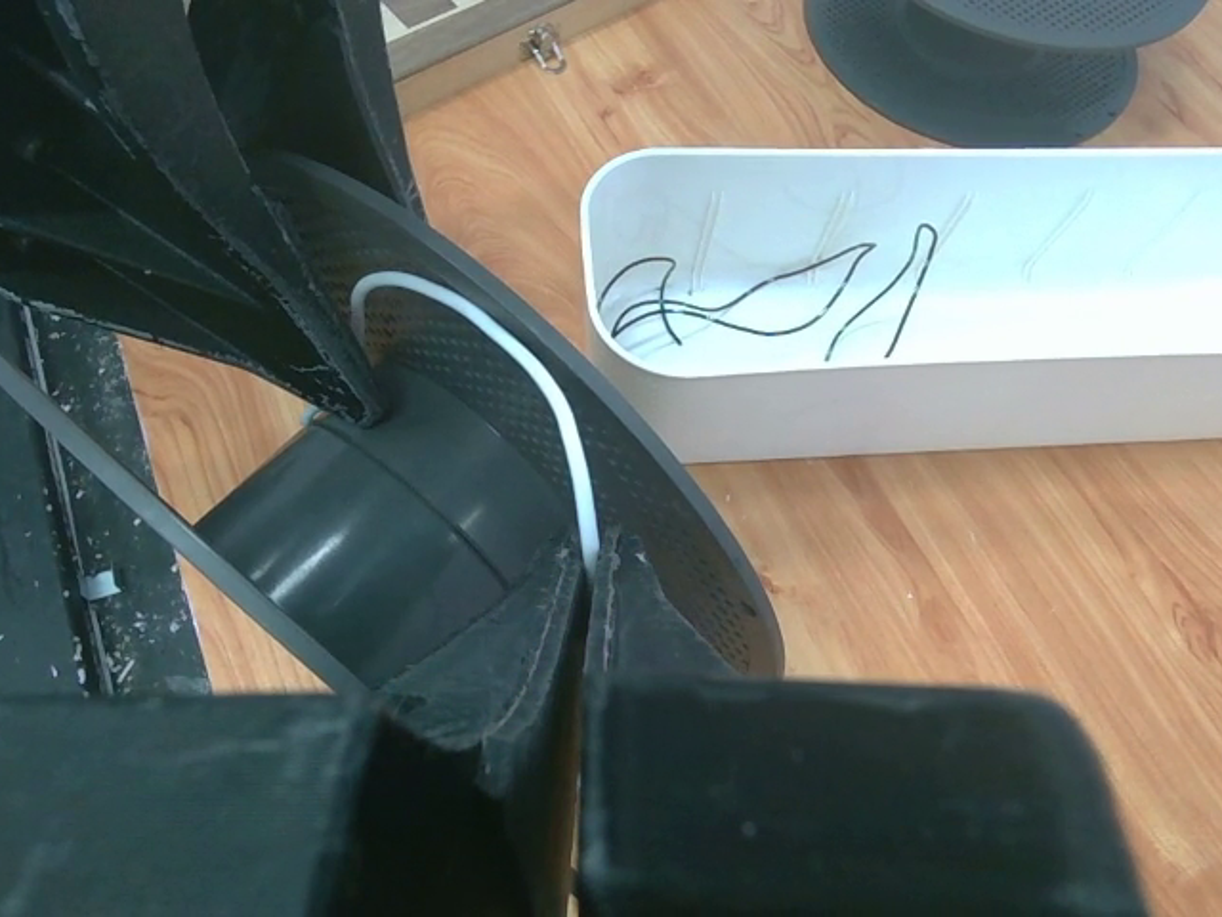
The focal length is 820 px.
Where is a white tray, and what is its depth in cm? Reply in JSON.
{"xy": [1179, 291], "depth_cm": 40.1}
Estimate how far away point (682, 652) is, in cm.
9.0
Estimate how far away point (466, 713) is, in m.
0.071
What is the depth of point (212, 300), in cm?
16.0
